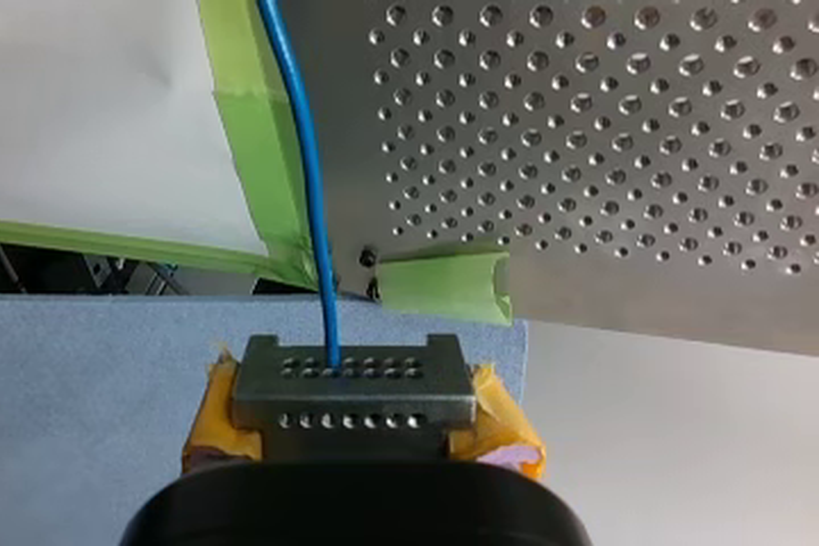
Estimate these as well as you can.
Q1. Longest side of the green tape seen at (451, 283) — how long?
A1. About 76 millimetres, I think.

Q2. need distance the white sheet seen at (58, 85) to the green tape seen at (451, 283)
A2. Estimated: 256 millimetres.

